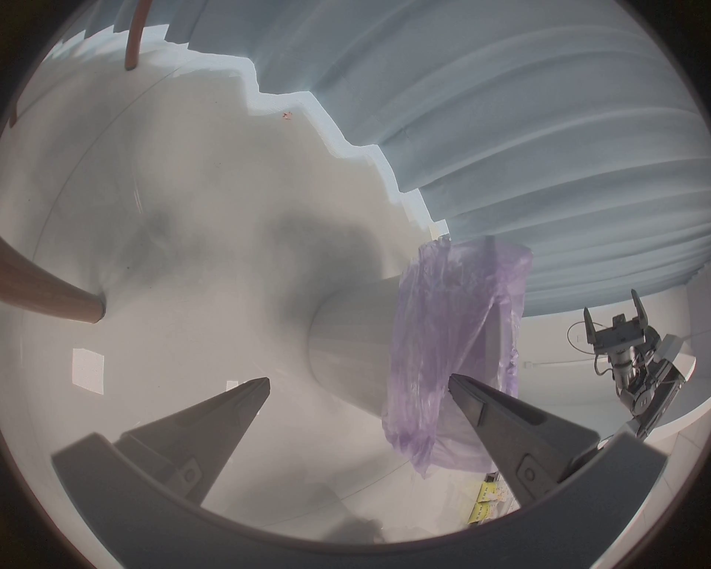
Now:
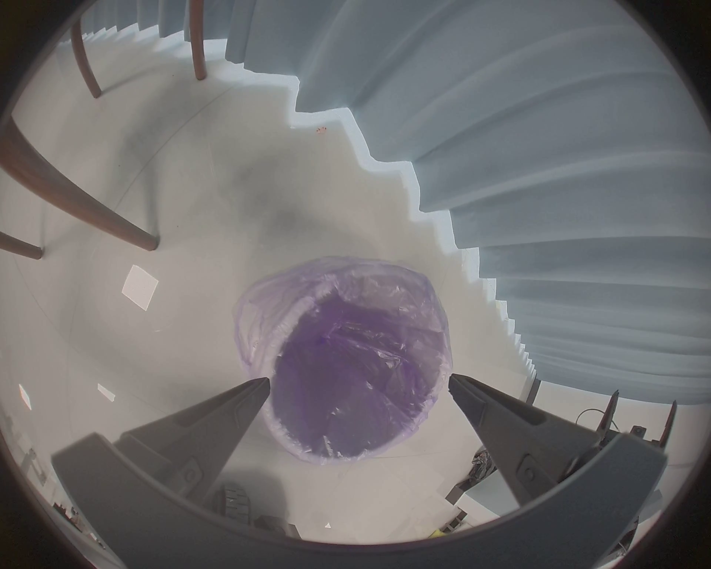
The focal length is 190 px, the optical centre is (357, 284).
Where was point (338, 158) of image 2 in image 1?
[313, 146]
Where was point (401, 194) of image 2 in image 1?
[377, 178]
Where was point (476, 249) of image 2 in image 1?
[444, 220]
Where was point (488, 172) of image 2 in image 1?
[466, 144]
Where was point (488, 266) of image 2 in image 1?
[458, 230]
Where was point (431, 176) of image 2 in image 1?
[404, 156]
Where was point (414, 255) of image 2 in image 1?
[404, 236]
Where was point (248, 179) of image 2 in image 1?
[219, 179]
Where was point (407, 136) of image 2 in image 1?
[390, 115]
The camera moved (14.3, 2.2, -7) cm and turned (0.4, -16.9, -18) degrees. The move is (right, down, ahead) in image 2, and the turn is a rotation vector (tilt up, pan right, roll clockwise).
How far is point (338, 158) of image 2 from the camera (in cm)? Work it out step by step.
Same point in image 1: (313, 146)
Lens distortion: too large to triangulate
Depth by eye ≈ 40.0 cm
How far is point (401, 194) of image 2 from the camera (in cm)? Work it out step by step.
Same point in image 1: (377, 178)
Lens distortion: too large to triangulate
Depth by eye ≈ 48.7 cm
